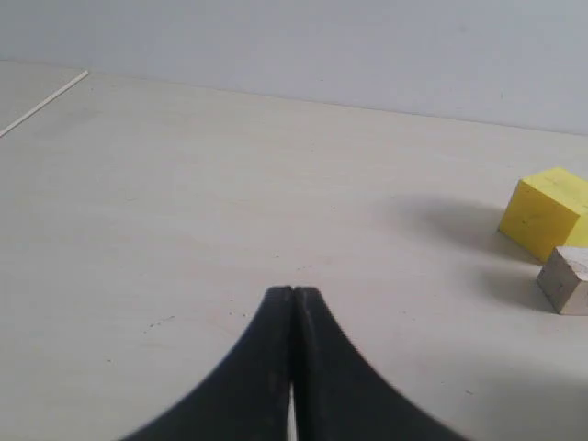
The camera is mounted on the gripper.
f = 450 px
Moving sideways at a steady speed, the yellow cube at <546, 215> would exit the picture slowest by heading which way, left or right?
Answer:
left
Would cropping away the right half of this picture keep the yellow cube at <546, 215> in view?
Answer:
no
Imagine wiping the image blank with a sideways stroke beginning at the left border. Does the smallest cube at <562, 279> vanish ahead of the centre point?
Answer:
no
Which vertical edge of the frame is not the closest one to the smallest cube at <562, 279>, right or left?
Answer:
left
